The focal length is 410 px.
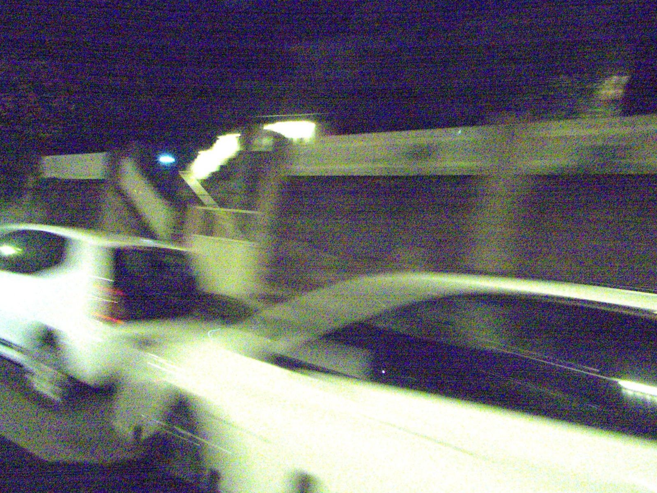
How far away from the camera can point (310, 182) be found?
671 cm

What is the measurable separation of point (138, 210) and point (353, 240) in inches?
218

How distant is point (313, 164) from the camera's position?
701 cm

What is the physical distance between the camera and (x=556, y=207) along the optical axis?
492 centimetres

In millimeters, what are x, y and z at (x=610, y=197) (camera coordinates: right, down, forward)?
(3192, -532, 4690)

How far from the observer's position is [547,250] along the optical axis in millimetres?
4887

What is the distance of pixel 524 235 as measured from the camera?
5.02 m

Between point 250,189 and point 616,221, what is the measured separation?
7466mm

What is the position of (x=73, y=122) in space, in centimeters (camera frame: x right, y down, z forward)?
(-888, -415, 1399)

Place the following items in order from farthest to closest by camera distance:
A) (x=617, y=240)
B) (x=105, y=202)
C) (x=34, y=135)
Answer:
(x=34, y=135) → (x=105, y=202) → (x=617, y=240)

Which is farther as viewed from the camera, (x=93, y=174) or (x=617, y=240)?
(x=93, y=174)

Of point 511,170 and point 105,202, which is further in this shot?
point 105,202

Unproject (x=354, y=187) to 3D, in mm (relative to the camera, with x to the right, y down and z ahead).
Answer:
(407, -873, 6282)

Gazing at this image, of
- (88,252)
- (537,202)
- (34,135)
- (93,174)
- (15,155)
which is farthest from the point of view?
(34,135)

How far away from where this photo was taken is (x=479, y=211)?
5336 millimetres

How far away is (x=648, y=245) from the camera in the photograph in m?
4.44

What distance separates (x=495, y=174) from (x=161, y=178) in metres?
10.6

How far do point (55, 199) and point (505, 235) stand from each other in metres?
11.2

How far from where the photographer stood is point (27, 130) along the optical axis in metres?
13.4

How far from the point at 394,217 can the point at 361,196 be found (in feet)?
2.08

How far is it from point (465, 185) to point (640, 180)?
1853 mm

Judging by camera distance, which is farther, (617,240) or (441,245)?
(441,245)

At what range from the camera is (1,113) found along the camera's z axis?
1281cm
